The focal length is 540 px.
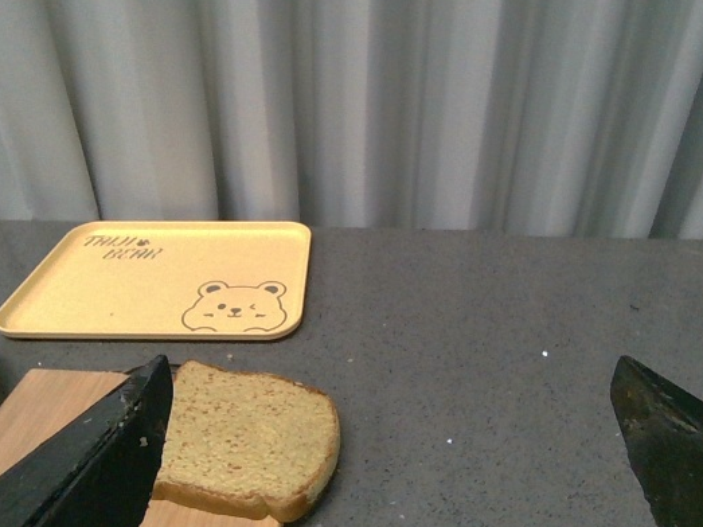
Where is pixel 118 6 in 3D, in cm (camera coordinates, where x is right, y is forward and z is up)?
(-25.4, 56.6, 28.1)

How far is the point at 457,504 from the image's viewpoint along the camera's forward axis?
0.377 metres

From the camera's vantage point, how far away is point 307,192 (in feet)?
2.448

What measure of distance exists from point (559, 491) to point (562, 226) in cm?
41.8

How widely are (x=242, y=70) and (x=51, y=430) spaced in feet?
1.412

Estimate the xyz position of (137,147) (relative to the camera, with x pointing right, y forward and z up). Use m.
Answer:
(-0.269, 0.662, 0.147)

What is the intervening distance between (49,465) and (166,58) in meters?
0.625

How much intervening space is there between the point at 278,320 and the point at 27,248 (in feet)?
1.248

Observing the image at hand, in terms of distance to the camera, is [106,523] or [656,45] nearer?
[106,523]

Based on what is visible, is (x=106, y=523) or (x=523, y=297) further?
(x=523, y=297)

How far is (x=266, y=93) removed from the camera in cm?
63.9

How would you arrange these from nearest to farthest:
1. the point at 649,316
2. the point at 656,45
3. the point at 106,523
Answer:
the point at 106,523 < the point at 649,316 < the point at 656,45

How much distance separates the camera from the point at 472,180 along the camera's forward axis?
689mm

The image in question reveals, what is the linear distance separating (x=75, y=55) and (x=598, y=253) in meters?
0.687

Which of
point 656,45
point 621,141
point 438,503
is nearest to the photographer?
point 438,503

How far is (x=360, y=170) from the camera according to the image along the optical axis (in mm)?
696

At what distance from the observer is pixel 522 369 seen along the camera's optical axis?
49.3cm

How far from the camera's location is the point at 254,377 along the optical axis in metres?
0.436

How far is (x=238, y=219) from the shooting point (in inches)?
29.31

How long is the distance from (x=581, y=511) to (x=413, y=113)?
1.587 ft

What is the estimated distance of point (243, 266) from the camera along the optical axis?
0.642 meters

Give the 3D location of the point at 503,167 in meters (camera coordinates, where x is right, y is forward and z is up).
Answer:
(0.200, 0.708, 0.127)

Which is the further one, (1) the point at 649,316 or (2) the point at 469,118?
(2) the point at 469,118
